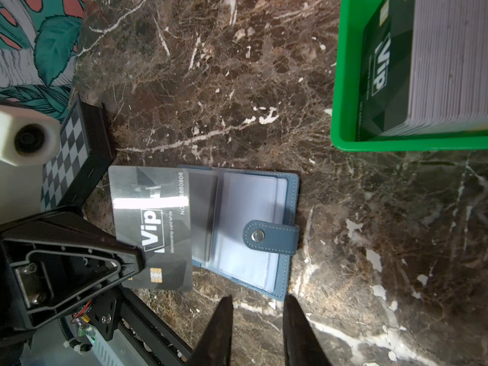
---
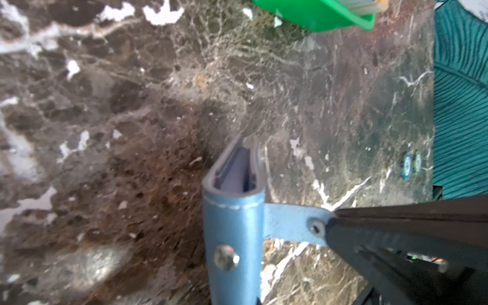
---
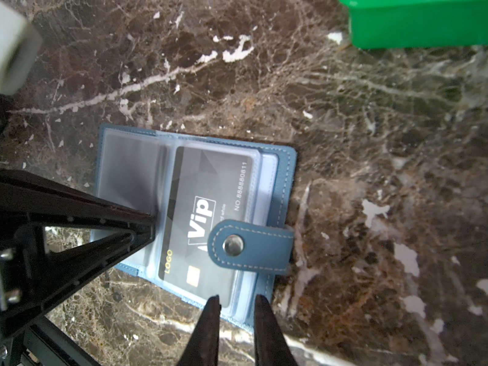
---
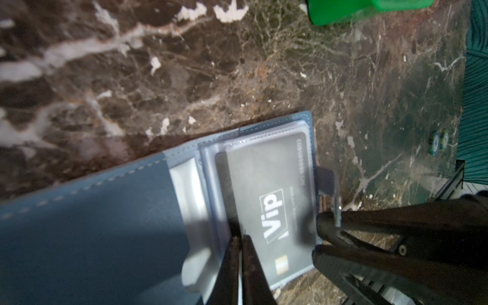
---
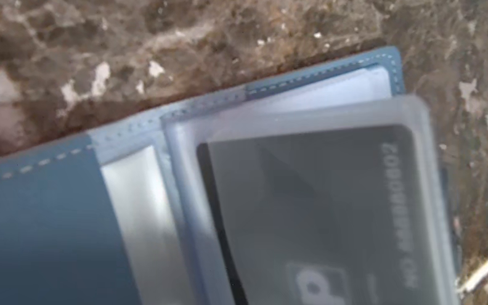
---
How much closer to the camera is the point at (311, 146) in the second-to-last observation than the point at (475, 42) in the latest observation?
4.0 cm
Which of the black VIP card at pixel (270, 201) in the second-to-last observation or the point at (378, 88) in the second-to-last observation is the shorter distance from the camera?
the black VIP card at pixel (270, 201) in the second-to-last observation
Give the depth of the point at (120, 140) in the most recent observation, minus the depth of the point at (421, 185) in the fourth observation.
-18.0 cm
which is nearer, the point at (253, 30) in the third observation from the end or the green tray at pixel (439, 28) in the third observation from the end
the green tray at pixel (439, 28) in the third observation from the end
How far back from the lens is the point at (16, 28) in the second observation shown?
8.1 cm
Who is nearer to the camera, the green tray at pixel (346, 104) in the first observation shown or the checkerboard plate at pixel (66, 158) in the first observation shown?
the green tray
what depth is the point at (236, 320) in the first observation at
19.9 cm
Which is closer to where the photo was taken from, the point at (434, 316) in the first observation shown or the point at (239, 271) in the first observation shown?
the point at (434, 316) in the first observation shown
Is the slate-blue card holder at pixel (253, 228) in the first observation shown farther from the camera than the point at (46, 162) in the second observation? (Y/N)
Y
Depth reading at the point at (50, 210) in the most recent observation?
9.0 cm
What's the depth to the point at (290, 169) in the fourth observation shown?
10.1 cm
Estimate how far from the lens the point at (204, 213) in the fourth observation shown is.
8.3 cm
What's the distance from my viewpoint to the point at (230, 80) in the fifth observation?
11.3 cm
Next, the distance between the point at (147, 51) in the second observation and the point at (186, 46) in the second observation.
2.1 cm
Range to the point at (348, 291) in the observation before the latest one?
9.1 cm
